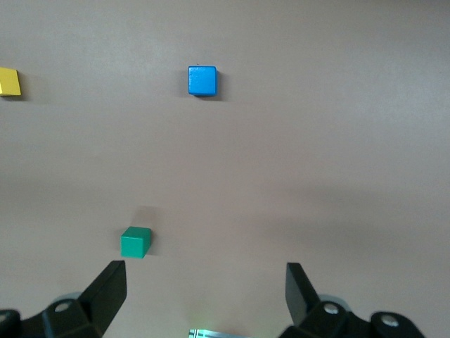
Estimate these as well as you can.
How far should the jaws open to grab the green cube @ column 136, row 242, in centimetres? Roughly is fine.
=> Best guess: 7 centimetres.
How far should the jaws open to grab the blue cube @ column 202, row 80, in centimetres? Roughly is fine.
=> Best guess: 6 centimetres.
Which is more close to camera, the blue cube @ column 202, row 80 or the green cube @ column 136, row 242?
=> The blue cube sits closer.
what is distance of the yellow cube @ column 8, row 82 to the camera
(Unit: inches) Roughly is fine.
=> The depth is 21 inches.
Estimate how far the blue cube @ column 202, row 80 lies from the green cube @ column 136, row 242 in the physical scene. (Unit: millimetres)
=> About 358 millimetres, straight-line.
